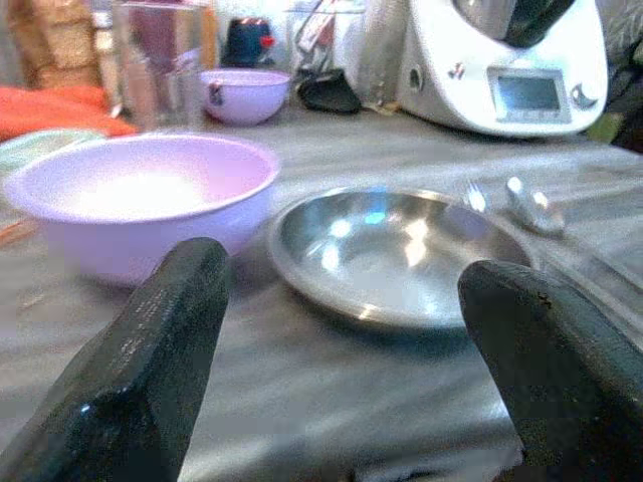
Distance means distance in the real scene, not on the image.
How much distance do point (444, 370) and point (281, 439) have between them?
85mm

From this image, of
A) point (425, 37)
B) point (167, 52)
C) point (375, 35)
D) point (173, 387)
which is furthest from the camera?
point (375, 35)

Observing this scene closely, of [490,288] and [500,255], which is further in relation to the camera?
[500,255]

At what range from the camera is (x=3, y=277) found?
243 millimetres

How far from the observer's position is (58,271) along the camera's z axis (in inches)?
9.85

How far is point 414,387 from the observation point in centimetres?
18.9

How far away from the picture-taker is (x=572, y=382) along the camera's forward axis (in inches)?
2.54

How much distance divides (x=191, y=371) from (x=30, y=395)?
14.8cm

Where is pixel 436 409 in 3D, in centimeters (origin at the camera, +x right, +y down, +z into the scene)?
(4.9, 7.5, 18.0)

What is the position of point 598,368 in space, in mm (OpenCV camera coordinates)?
(40, 19, 60)

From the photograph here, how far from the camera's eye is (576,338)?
0.065 m

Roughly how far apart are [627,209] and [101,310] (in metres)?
0.448

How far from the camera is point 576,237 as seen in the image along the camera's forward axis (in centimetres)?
32.9

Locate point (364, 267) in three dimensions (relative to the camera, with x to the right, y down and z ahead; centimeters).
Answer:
(2.5, 1.7, 26.2)

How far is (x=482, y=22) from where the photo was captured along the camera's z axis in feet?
1.918

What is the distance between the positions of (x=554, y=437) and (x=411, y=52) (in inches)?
25.64

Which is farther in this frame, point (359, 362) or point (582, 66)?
point (582, 66)

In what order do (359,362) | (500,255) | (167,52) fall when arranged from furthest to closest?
(167,52)
(500,255)
(359,362)

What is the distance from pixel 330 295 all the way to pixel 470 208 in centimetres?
13.8

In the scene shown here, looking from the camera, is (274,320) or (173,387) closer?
(173,387)

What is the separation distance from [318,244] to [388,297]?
5.8 centimetres

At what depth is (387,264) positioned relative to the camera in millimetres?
266

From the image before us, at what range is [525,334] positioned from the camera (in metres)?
0.077
